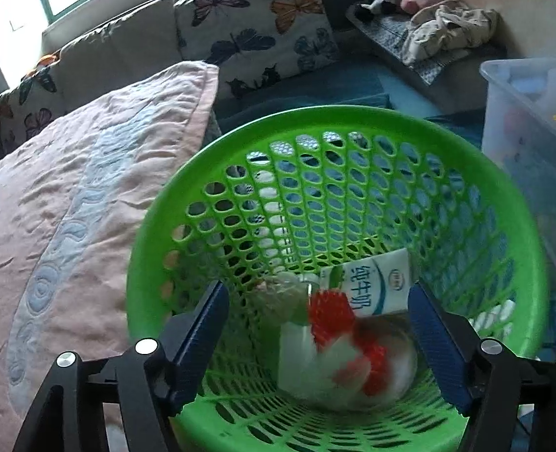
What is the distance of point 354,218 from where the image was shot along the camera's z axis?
0.33m

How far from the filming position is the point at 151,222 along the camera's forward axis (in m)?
0.20

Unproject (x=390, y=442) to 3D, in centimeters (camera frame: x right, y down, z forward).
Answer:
(5.4, 11.8, 12.2)

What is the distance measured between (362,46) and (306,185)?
104.9cm

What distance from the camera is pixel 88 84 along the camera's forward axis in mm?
958

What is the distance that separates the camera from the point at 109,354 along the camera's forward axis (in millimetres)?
158

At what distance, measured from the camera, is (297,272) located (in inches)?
15.44

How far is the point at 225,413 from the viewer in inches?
5.57

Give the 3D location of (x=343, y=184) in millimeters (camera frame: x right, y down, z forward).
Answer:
(65, -42, 293)

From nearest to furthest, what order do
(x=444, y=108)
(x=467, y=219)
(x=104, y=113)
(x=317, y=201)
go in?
(x=467, y=219)
(x=317, y=201)
(x=104, y=113)
(x=444, y=108)

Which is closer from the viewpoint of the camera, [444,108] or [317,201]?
[317,201]

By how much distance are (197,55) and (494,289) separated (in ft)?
3.72

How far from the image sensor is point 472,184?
0.640ft

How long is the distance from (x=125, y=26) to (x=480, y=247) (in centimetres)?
127.2

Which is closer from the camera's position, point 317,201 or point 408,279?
point 408,279

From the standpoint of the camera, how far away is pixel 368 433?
6.21 inches

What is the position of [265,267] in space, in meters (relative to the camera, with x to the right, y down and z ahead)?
(-0.015, 0.046, 0.335)

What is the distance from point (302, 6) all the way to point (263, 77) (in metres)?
0.32

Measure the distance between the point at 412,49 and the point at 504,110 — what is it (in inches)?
16.53

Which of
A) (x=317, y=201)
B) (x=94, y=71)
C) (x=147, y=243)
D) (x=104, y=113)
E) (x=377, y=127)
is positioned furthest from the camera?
(x=94, y=71)

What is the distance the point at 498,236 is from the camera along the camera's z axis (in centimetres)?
17.3

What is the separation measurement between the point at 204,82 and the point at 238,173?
0.765 ft

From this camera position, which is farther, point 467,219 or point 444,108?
point 444,108
